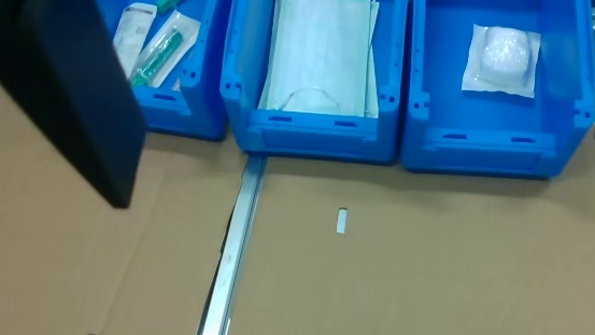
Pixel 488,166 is 26 mm above the work surface.
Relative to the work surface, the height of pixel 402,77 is 101 mm.
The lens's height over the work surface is 511 mm.
